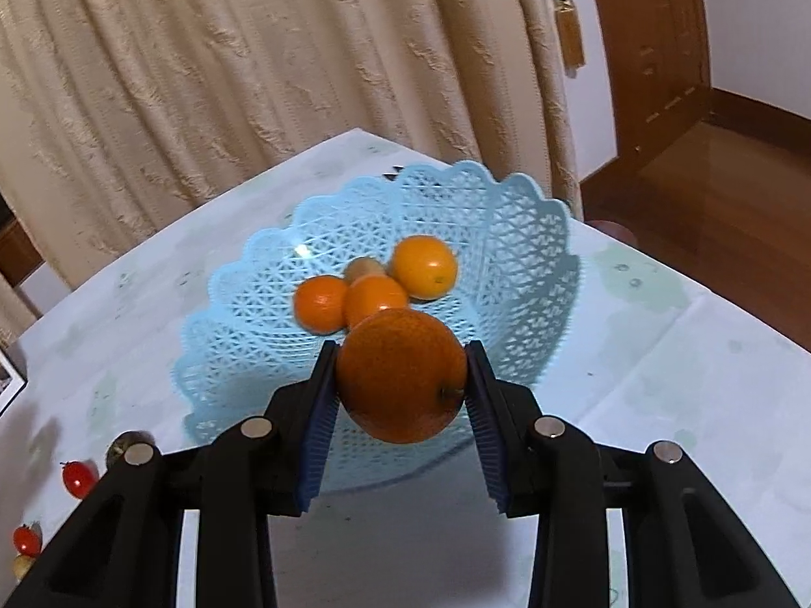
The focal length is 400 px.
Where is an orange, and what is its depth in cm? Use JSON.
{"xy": [401, 367], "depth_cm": 10.0}
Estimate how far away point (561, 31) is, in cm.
96.2
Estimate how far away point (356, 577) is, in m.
0.13
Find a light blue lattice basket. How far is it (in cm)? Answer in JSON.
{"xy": [513, 297], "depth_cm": 20.3}
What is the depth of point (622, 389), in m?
0.15
